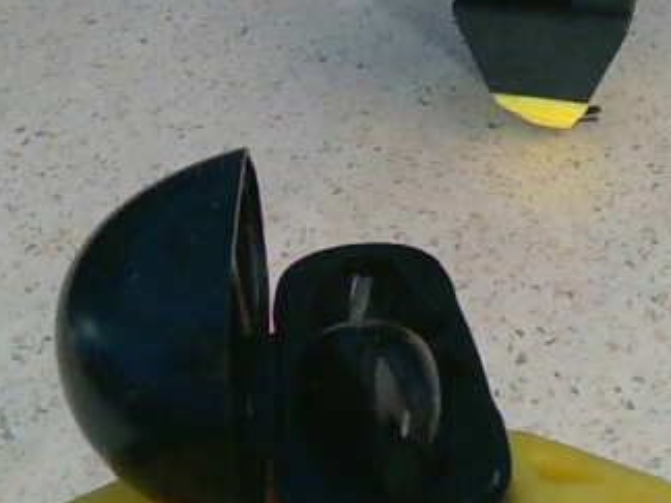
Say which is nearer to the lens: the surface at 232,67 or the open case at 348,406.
the open case at 348,406

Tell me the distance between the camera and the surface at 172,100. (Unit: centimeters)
34.4 centimetres

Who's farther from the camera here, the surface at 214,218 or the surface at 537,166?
the surface at 537,166

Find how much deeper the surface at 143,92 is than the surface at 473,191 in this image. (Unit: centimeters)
4.6 centimetres

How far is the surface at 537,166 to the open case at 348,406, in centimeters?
26.0 centimetres

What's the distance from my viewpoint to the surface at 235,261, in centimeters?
7.0 centimetres

